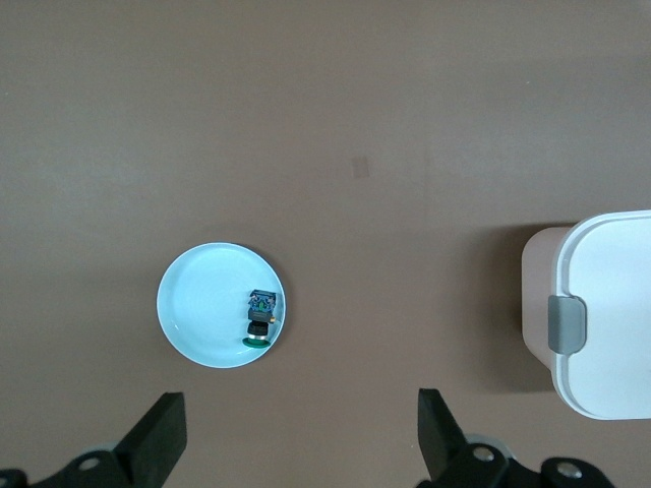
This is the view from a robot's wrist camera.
The light blue plate measures 7.3 inches across.
